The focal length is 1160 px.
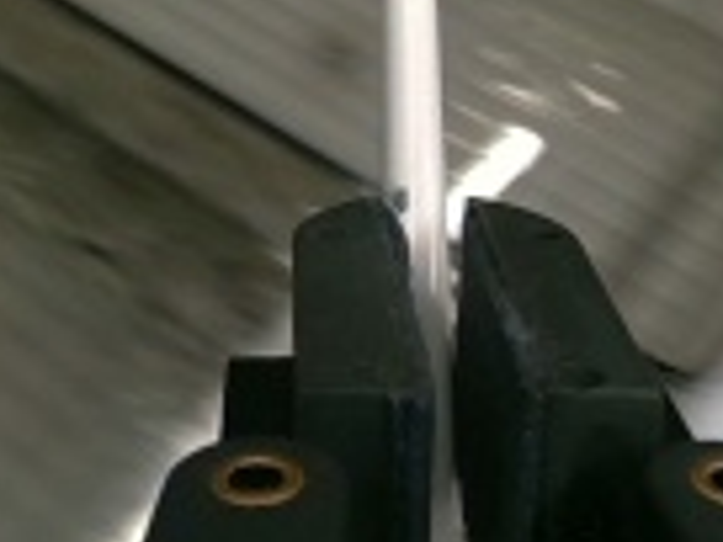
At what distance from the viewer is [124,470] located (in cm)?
25.8

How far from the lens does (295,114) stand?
0.313m

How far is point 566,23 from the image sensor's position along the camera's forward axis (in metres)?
0.333

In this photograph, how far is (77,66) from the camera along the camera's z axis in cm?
31.8

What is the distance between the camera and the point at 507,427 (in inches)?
3.17

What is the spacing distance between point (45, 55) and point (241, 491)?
27.2 centimetres

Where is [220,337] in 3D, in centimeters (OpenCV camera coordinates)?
(-3.4, 1.6, 27.5)

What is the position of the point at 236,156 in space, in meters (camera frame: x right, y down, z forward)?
(-0.033, -0.030, 0.303)

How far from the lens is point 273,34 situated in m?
0.327

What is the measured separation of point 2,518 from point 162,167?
0.323ft

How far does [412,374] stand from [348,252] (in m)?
0.019

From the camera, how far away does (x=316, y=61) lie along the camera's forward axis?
32.2 centimetres

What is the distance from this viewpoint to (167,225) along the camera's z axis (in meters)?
0.291

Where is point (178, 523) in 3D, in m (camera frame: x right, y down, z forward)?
(-0.011, 0.014, 0.067)

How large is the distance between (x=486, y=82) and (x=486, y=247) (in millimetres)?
233

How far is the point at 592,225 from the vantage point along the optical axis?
0.974 feet

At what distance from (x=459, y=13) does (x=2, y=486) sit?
7.14 inches

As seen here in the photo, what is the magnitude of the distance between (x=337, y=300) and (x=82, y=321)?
0.652 feet
